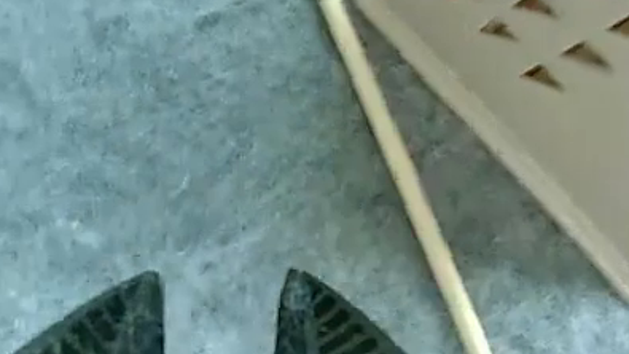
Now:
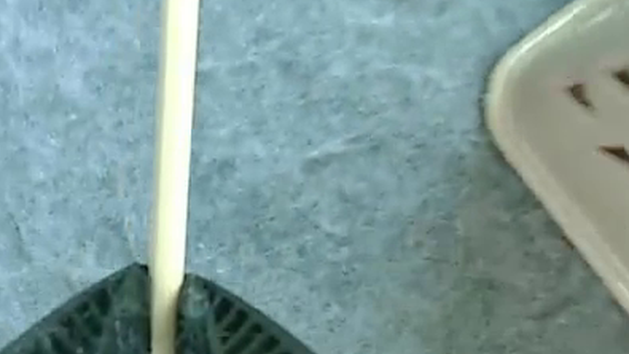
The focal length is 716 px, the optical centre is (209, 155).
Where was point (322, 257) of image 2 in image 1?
[216, 101]
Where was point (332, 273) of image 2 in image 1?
[226, 114]
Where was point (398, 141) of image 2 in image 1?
[275, 5]
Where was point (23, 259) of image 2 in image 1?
out of view
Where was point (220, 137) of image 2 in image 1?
out of view
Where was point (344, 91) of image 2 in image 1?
out of view
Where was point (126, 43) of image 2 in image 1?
out of view
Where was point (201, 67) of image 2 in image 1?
out of view
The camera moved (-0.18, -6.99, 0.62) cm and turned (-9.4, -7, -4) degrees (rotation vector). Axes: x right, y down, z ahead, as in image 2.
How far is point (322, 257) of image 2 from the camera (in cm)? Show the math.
Same point in image 1: (216, 101)
Lens distortion: small
Corrected for the turn = (216, 101) rotated by (9.4, 7, 4) degrees = (314, -17)
Parallax in y = -17 - 257 = -274 px
Pixels from centre = -17 - 155 = -172 px
Depth = (focal length * move down - pixels from centre * move ahead) / parallax = (716 * (-6.99) - (-172) * 0.62) / (-274) = (-5004.84 - (-106.64)) / (-274) = -4898.2 / (-274) = 17.9 cm
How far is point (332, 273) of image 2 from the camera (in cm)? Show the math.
Same point in image 1: (226, 114)
Lens distortion: small
Corrected for the turn = (226, 114) rotated by (9.4, 7, 4) degrees = (323, -3)
Parallax in y = -3 - 273 = -276 px
Pixels from centre = -3 - 155 = -158 px
Depth = (focal length * move down - pixels from centre * move ahead) / parallax = (716 * (-6.99) - (-158) * 0.62) / (-276) = (-5004.84 - (-97.96)) / (-276) = -4906.88 / (-276) = 17.8 cm
